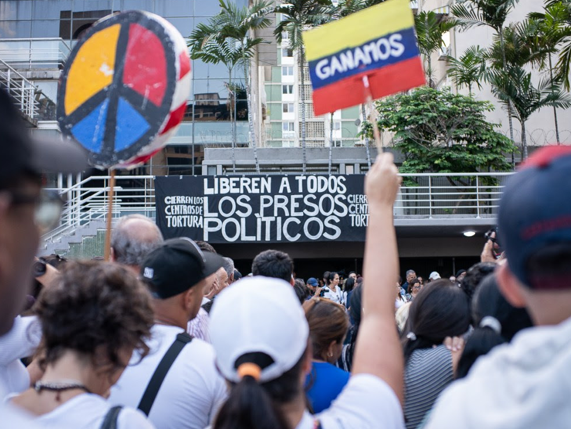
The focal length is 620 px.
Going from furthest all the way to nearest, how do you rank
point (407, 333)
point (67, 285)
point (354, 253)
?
1. point (354, 253)
2. point (407, 333)
3. point (67, 285)

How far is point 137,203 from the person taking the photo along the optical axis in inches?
656

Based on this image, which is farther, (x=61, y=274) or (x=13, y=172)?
(x=61, y=274)

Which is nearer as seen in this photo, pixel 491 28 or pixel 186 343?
pixel 186 343

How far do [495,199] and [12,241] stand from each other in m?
19.0

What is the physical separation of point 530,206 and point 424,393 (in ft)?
5.88

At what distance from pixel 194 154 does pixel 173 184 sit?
27.8ft

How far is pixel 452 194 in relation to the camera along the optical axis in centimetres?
1792

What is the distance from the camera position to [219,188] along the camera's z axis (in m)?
15.7

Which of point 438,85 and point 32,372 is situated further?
point 438,85

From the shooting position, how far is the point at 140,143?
2894 mm

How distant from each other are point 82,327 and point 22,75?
72.6 feet

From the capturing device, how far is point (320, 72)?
2.74m

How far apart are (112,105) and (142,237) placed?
26.8 inches

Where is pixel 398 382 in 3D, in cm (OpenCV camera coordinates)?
(31, 46, 171)

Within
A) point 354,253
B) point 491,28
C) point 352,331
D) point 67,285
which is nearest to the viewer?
point 67,285

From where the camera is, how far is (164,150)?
24.3 metres

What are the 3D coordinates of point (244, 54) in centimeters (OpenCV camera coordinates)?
(-132, -512, 1980)

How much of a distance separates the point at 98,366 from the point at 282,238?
1392 centimetres

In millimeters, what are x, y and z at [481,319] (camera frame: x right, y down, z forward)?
(716, 383, 2252)

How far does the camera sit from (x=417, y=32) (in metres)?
19.3

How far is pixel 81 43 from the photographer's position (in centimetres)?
312

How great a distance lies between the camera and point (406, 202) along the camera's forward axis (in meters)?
19.4
